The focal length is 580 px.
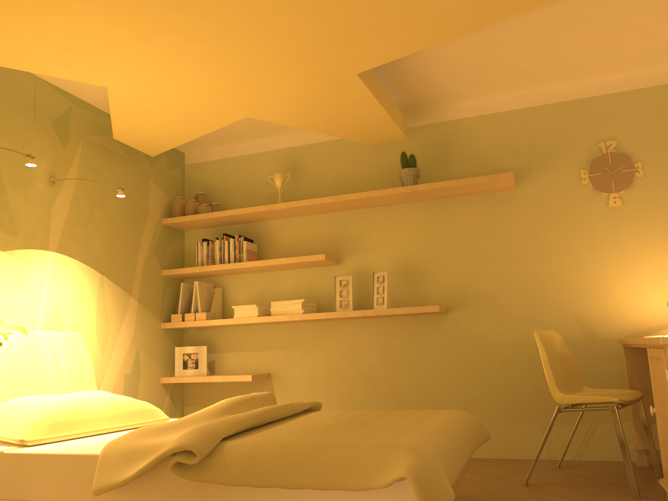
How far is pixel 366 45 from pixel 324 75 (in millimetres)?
353

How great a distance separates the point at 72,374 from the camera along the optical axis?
3.27 metres

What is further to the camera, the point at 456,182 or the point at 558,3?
the point at 456,182

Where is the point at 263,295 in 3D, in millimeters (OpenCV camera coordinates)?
(-540, 346, 4415)

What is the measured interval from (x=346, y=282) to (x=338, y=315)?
28 centimetres

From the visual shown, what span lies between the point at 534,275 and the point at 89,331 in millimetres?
2870

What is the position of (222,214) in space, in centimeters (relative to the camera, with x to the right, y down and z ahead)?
(-83, -26, 429)

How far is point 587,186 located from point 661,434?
1.77 metres

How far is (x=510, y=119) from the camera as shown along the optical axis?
397cm

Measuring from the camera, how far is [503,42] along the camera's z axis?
328cm

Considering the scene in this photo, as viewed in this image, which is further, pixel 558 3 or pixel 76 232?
pixel 76 232

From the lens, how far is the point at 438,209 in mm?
4049

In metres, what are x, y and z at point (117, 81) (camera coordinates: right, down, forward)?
(-1.13, -0.88, 3.02)

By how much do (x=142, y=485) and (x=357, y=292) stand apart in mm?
2350

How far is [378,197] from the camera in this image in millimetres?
3939

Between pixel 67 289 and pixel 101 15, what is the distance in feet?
5.72

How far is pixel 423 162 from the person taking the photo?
414cm

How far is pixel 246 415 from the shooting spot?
7.35ft

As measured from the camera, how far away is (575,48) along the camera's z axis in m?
3.38

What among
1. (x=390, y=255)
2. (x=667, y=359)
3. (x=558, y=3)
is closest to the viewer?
(x=667, y=359)

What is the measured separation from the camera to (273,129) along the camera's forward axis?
14.5 ft

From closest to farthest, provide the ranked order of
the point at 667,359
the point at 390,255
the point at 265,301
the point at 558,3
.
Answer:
the point at 667,359 < the point at 558,3 < the point at 390,255 < the point at 265,301

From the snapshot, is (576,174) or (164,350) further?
(164,350)
